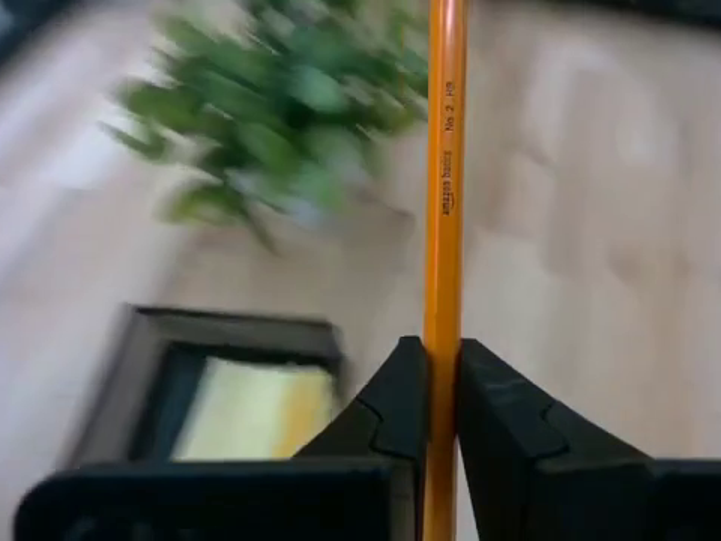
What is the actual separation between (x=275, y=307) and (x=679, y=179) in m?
0.304

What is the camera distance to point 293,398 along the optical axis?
0.234 meters

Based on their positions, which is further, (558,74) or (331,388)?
(558,74)

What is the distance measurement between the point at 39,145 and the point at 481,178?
0.326 meters

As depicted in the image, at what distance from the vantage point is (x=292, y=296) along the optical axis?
0.302 metres

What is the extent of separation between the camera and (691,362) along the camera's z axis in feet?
0.876

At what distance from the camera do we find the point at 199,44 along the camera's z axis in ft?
0.716

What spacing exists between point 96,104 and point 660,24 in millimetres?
507

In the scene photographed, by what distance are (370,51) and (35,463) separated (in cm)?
26.0

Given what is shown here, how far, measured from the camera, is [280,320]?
9.37 inches

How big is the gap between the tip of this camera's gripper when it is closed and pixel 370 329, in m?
0.181

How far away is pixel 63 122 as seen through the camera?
0.387m

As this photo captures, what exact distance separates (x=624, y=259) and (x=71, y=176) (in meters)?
0.385

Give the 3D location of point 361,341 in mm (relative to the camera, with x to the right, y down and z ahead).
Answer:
(1, 42, 284)

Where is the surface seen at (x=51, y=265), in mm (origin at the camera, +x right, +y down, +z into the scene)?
(-193, -3, 317)

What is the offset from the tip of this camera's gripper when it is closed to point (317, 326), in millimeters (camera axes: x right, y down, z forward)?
(-38, 7, 128)

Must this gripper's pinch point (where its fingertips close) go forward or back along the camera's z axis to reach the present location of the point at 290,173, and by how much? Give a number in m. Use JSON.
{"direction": "forward", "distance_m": 0.113}

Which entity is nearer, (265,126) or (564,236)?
(265,126)

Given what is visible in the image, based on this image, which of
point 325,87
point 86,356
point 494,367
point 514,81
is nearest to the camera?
point 494,367

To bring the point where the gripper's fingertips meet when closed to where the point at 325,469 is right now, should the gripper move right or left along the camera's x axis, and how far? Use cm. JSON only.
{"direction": "left", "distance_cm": 2.1}

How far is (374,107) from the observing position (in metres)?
0.227

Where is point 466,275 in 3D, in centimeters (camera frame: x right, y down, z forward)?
(6.8, 0.3, 30.6)

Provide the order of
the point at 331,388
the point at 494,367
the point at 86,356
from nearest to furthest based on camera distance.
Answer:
the point at 494,367 < the point at 331,388 < the point at 86,356

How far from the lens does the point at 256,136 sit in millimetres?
214

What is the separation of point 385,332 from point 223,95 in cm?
15.5

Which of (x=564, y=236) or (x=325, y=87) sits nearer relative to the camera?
(x=325, y=87)

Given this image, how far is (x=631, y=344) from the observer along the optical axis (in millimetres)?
275
